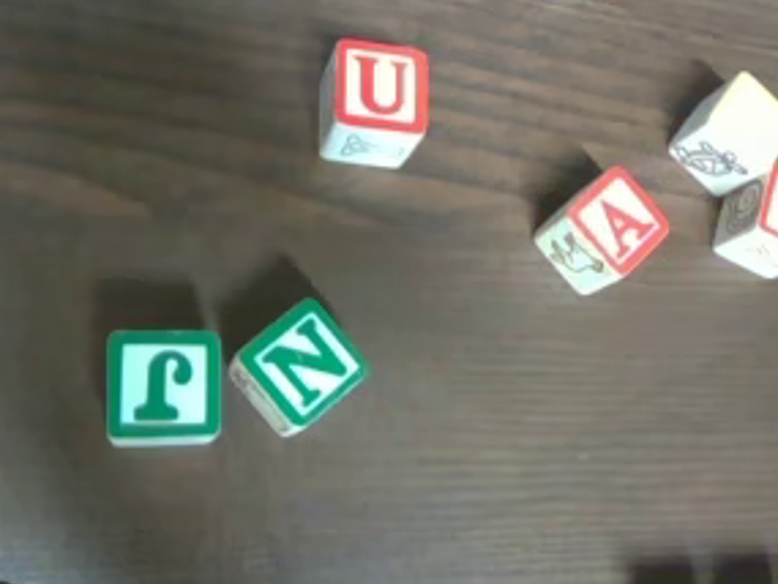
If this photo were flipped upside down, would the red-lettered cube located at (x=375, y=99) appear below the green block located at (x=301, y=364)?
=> yes
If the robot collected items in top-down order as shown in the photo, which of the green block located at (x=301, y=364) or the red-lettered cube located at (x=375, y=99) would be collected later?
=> the green block
